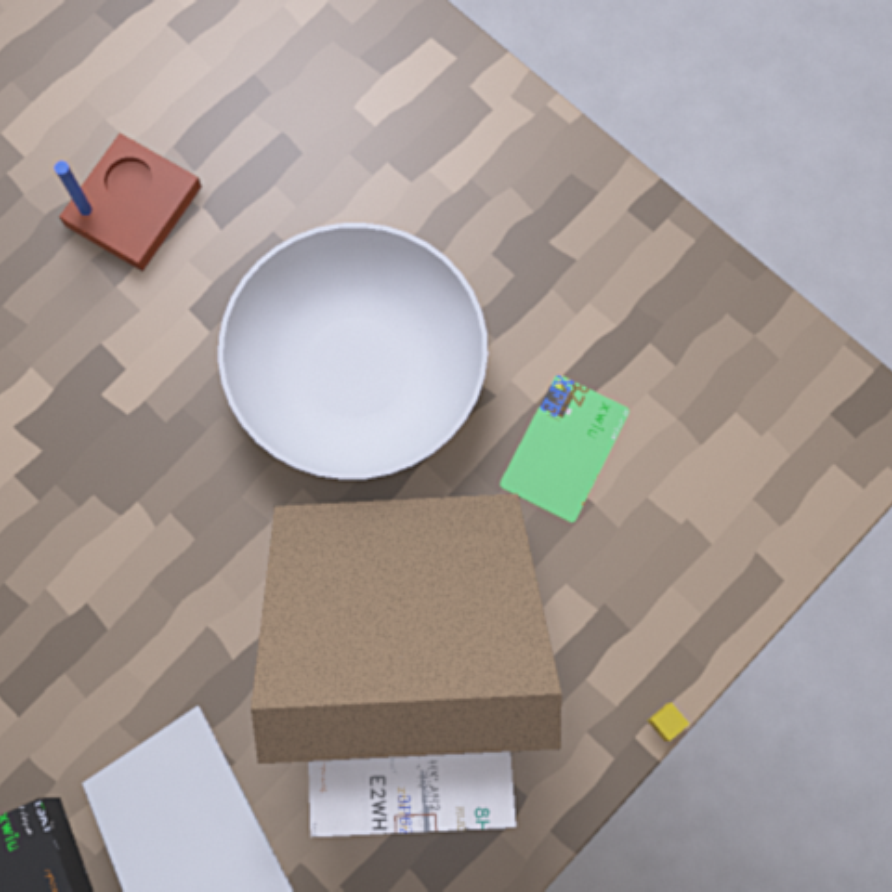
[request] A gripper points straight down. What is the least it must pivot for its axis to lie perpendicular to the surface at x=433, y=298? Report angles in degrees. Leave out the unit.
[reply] 45
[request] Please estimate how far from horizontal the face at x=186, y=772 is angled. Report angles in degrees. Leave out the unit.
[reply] 35
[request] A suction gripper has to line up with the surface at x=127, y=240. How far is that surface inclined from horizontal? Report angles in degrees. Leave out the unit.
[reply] 1
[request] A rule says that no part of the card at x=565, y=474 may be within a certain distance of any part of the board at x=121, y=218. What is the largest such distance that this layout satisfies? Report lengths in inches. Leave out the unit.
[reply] 10.9
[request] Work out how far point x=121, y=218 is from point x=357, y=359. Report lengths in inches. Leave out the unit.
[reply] 7.4
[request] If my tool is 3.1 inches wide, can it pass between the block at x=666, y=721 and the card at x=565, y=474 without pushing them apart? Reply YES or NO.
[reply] YES.
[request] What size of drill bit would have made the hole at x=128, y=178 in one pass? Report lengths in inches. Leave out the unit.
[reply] 1.3
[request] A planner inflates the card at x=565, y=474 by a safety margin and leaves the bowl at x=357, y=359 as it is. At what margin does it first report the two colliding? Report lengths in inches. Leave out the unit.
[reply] 2.0
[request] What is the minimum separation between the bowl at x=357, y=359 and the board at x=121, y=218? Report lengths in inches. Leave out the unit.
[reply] 3.2
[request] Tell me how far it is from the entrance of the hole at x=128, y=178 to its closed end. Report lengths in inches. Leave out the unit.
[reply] 0.3
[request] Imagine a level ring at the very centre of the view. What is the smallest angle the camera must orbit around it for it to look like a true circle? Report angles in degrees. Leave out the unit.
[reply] 14
